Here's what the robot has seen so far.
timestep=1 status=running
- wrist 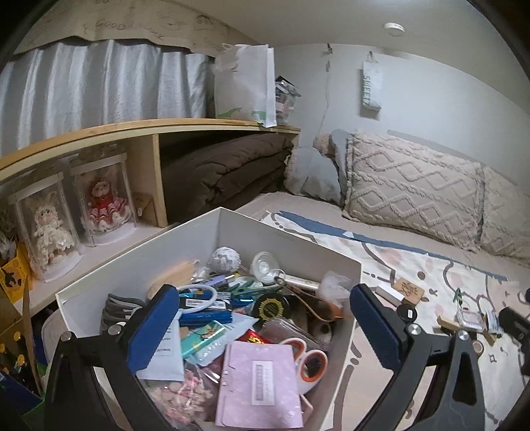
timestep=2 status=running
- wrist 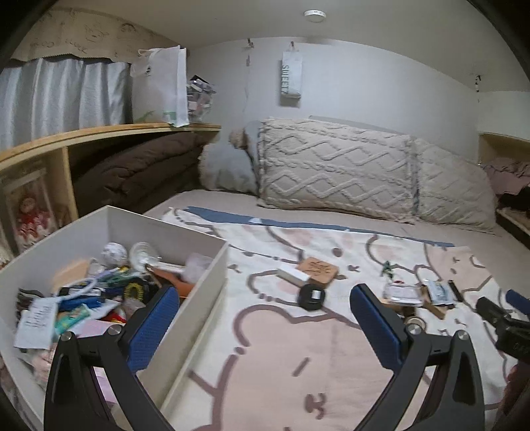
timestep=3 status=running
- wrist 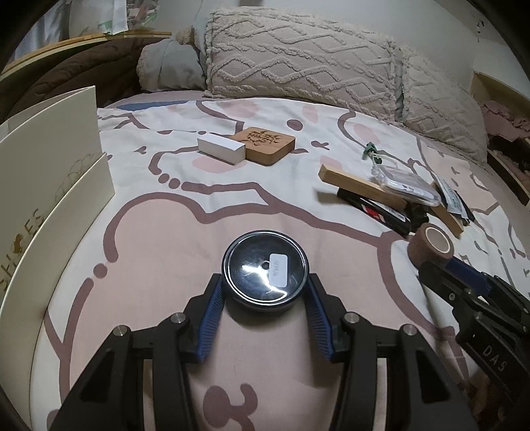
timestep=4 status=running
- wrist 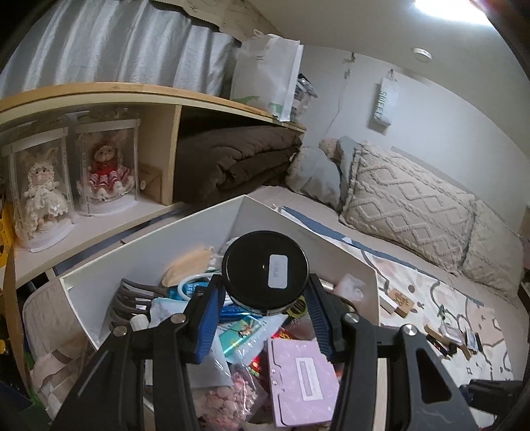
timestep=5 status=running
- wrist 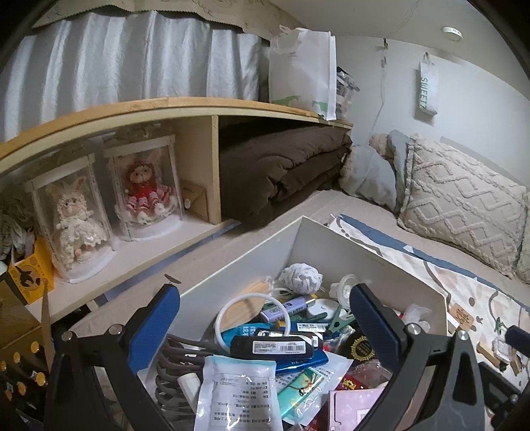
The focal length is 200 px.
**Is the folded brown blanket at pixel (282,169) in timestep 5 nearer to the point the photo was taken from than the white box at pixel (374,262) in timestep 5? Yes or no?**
no

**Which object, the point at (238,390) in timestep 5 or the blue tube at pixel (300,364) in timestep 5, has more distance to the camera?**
the blue tube at pixel (300,364) in timestep 5

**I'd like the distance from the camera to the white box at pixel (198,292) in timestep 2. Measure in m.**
0.189 m

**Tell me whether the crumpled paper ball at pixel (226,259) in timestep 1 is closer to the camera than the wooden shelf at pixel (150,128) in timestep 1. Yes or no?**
yes

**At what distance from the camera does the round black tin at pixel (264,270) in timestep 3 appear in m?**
0.106 m

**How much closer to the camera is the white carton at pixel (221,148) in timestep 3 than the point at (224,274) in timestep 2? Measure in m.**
0.062 m

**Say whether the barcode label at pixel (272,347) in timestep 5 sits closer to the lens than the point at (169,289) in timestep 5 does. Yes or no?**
no

